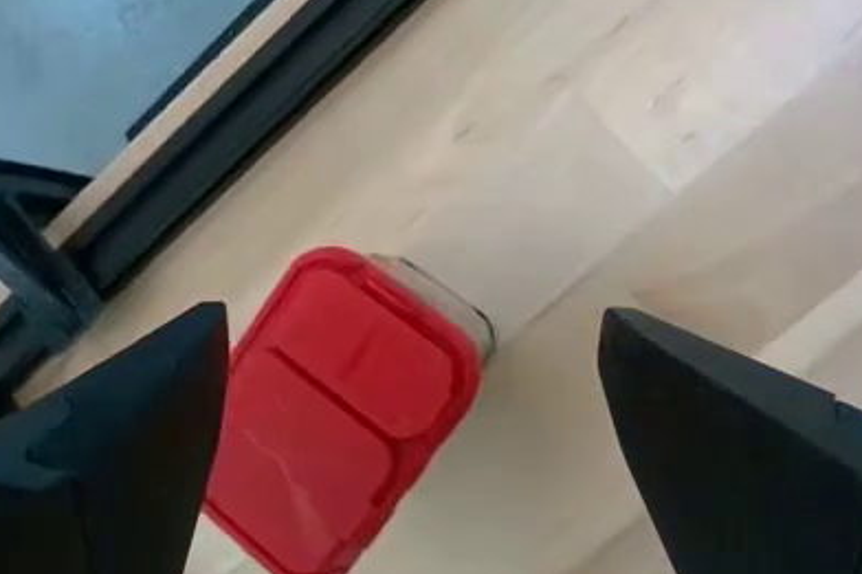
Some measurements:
Does the TCP fall short of the black frame rail seen at (284,102) after 23 centimetres along its heading?
Answer: No.
Compared with the jaws, is the black frame rail seen at (284,102) on the left or the right?
Answer: Left.
Vertical offset of the black frame rail seen at (284,102) w.r.t. gripper axis, end-effector frame.
Answer: Up by 1.2 centimetres.
